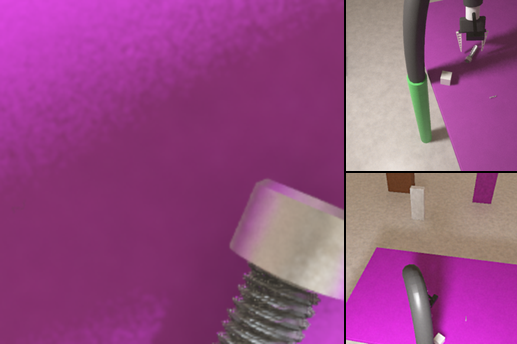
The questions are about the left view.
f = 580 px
Input: Less than 4 inches between the lens and the spot at pixel (295, 139)? True or false?
Output: false
Input: Would you say the spot at pixel (74, 297) lies more than 2.6 inches from where the camera is? True or false?
Output: true
Input: i need the depth for the spot at pixel (250, 86)
Roughly is fine. Don't use digits.
Output: six inches
